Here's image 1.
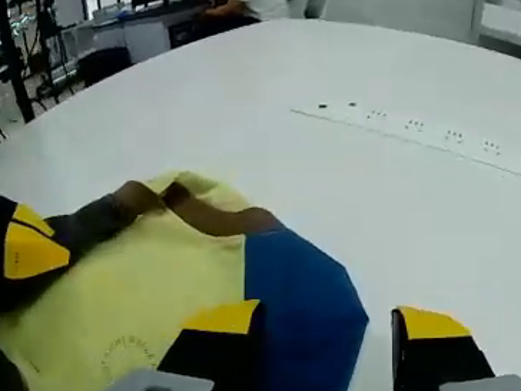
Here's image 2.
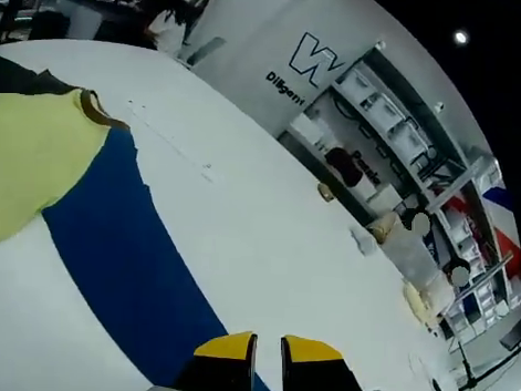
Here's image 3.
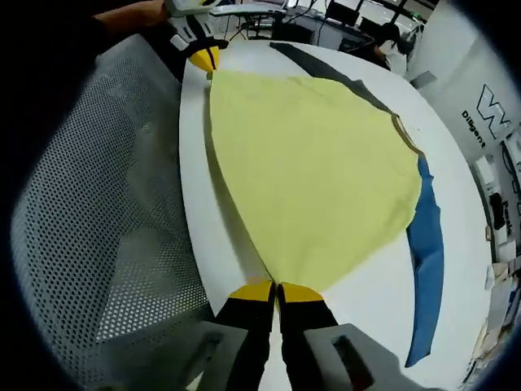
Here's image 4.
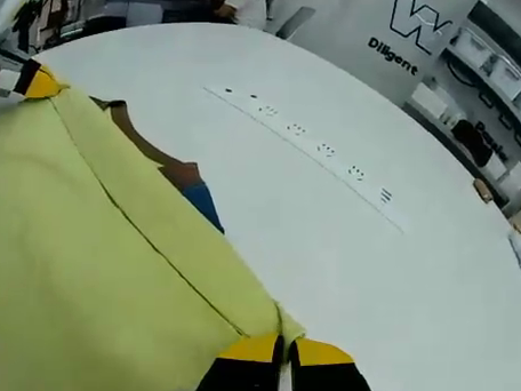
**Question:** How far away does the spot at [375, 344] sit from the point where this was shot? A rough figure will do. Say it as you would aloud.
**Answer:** one hundred twenty-three millimetres

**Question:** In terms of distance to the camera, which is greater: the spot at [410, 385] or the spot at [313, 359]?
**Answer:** the spot at [410, 385]

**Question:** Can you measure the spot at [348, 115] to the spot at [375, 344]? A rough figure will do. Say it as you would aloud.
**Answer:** three hundred fifty-two millimetres

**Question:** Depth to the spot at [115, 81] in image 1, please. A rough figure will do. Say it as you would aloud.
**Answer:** five hundred eight millimetres

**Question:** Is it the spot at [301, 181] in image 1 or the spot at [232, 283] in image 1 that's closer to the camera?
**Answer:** the spot at [232, 283] in image 1

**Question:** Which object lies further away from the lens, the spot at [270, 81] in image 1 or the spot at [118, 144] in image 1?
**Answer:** the spot at [270, 81] in image 1

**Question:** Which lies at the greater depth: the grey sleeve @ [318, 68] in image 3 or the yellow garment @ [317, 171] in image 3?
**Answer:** the grey sleeve

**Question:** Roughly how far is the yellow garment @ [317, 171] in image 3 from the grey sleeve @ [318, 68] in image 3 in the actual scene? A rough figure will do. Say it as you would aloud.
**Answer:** three hundred forty-nine millimetres

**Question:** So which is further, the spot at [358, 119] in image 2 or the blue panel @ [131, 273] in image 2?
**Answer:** the spot at [358, 119] in image 2

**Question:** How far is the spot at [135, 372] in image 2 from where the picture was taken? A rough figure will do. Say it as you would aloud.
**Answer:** one hundred twenty-six millimetres

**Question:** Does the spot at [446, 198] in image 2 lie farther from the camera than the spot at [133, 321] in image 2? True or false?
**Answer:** true

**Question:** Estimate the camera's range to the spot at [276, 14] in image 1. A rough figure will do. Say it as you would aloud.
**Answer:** one thousand six hundred twenty-two millimetres

